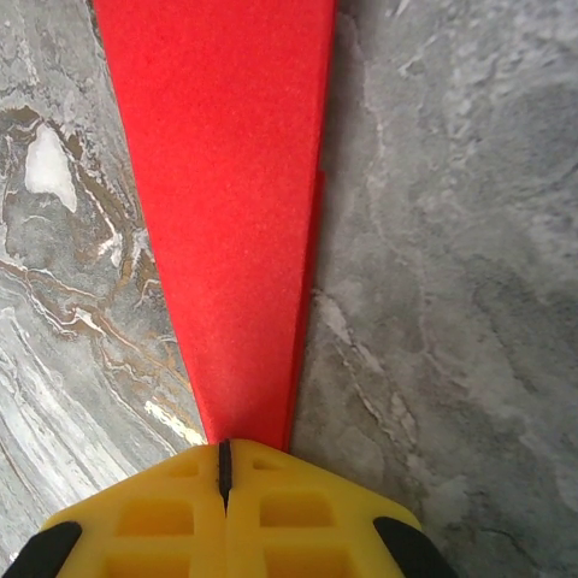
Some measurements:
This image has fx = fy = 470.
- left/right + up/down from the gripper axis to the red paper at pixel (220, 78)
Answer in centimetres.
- Left 0.1 cm and up 7.0 cm
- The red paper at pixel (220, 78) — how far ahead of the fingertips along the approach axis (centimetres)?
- Around 0.8 cm
